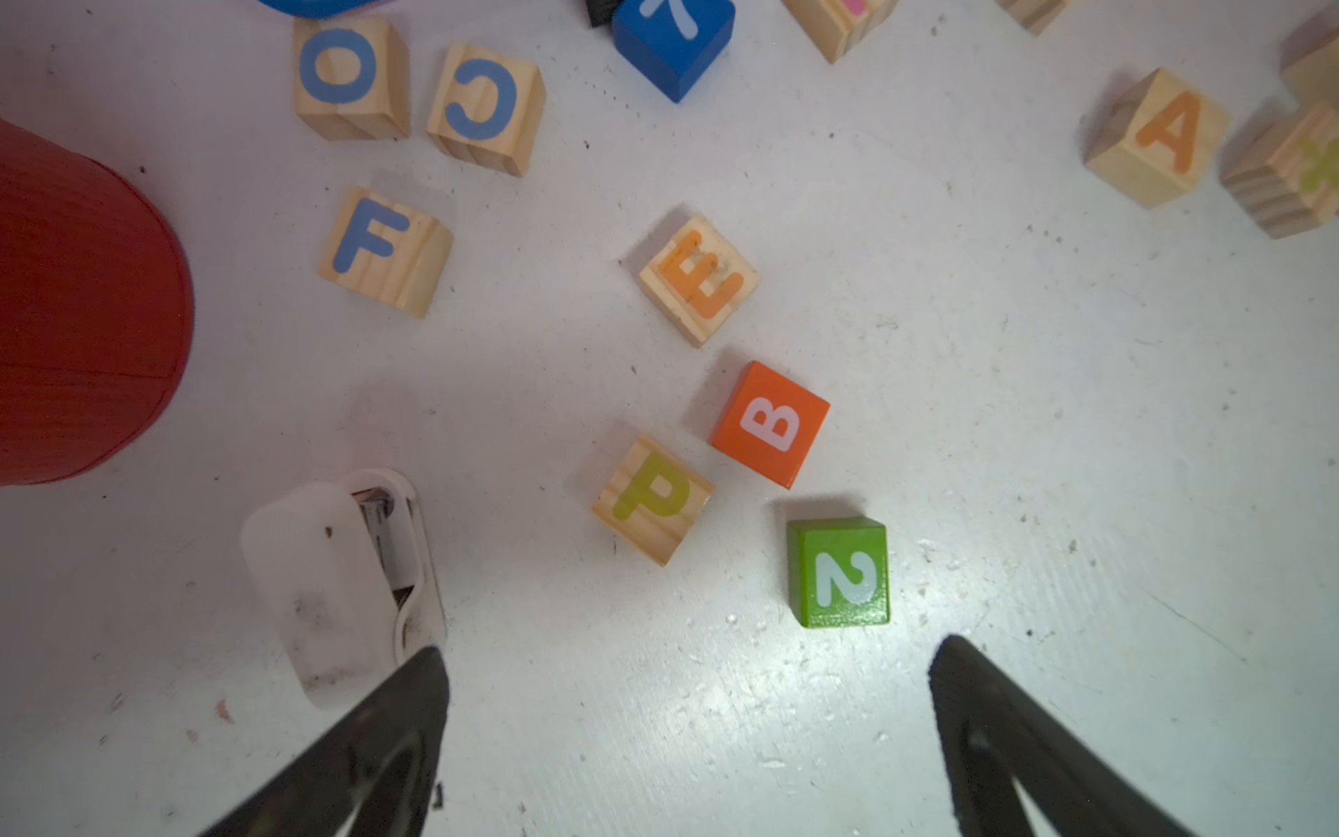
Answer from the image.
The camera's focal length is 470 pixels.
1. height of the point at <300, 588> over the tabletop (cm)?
3.9 cm.
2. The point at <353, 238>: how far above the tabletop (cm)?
1.5 cm.
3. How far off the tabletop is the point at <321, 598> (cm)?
3.8 cm.
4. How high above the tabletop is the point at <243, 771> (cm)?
0.0 cm.
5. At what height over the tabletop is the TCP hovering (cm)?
6.9 cm.
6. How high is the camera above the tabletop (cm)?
16.5 cm.
